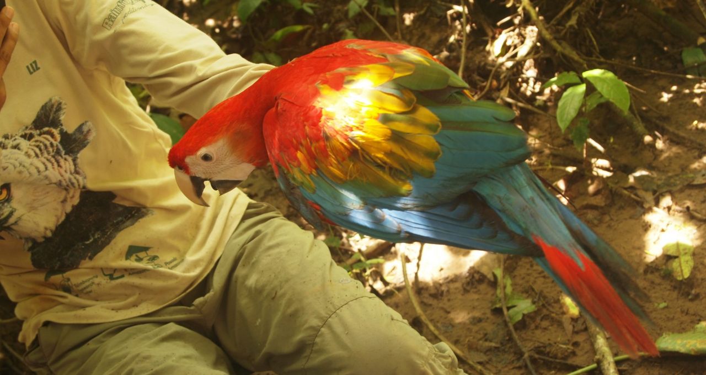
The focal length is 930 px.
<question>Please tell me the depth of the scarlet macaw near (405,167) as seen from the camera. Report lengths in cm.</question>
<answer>It's about 108.9 cm away.</answer>
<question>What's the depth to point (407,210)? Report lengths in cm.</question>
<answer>Looks like 111.4 cm.</answer>
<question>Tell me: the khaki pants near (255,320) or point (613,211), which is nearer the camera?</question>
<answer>The khaki pants near (255,320) is in front.</answer>
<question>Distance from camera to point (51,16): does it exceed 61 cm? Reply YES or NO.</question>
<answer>YES</answer>
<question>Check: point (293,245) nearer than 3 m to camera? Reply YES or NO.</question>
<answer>YES</answer>
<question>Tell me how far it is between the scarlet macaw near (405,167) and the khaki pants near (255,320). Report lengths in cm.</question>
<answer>Somewhere around 42.2 cm.</answer>
